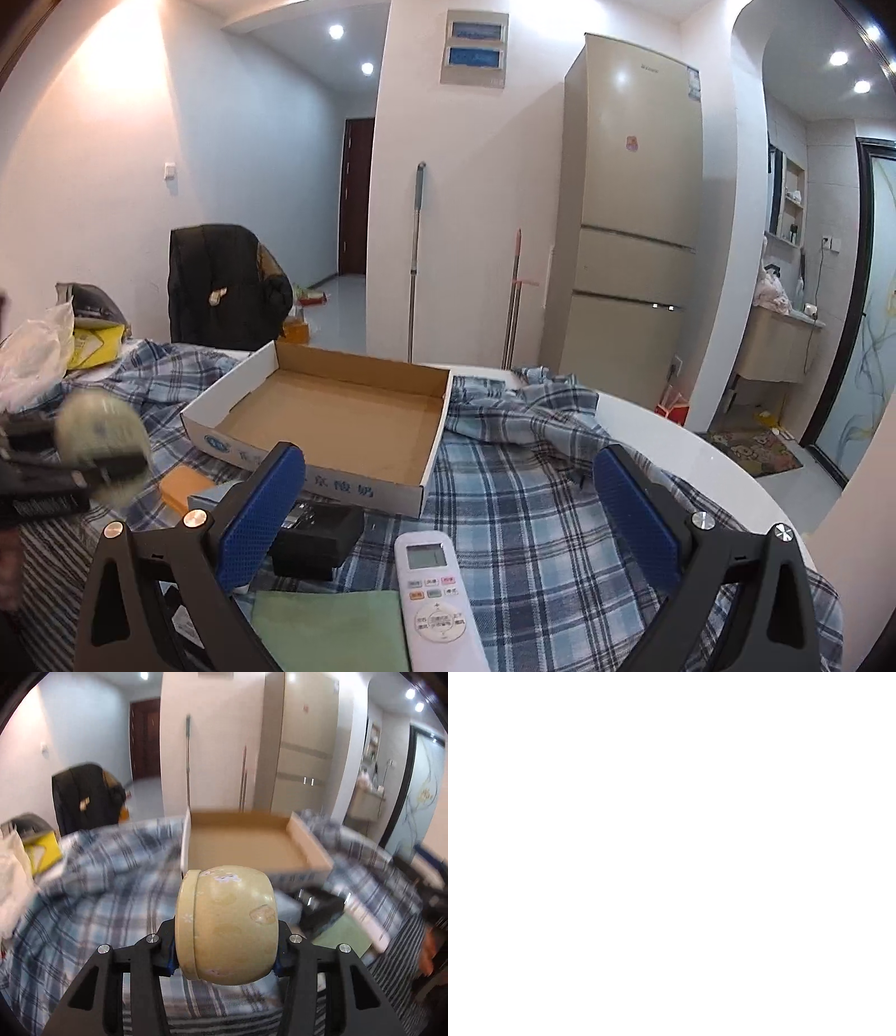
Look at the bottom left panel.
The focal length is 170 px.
Check which of the pale yellow jar at pixel (225, 924) and point (324, 758) is farther from the camera.
point (324, 758)
How far away does point (108, 877) sit from the point where this was shot? No need to be exact.
around 0.21 metres
Order point (204, 898) and point (186, 872) by distance to the camera: which is closest?
point (204, 898)
Camera distance of point (192, 949)? No need to be exact.
around 0.07 metres
